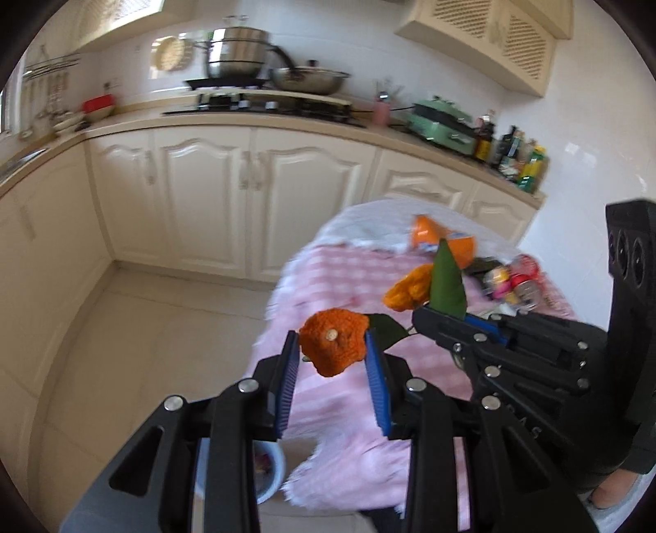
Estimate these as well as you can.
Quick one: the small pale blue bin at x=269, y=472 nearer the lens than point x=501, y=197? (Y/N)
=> Y
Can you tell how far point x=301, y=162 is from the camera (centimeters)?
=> About 77.1 cm from the camera.
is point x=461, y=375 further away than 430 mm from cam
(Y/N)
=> N
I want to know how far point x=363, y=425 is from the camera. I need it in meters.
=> Roughly 0.181 m.
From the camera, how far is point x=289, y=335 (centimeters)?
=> Around 11.8 cm.
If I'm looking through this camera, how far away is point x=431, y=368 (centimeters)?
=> Around 21.9 cm.
